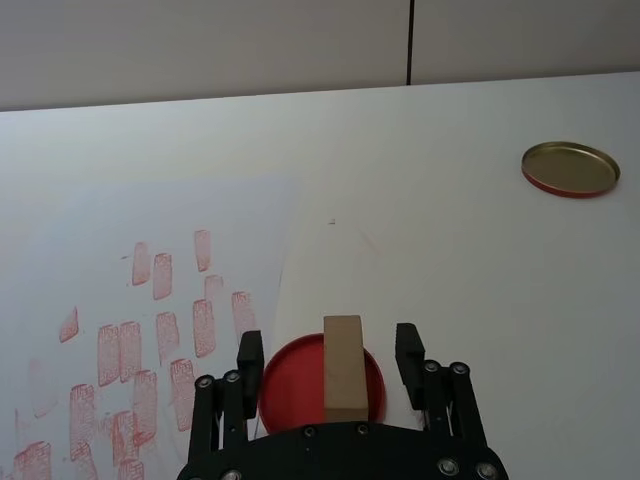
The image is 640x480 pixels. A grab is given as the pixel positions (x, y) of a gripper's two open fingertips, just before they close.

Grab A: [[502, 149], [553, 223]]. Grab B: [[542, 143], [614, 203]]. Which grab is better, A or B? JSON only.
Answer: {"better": "B", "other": "slips"}

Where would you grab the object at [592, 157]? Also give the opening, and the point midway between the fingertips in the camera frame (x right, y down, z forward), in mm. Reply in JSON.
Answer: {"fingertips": [[507, 157], [632, 191]], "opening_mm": 88, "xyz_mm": [191, -51, 300]}

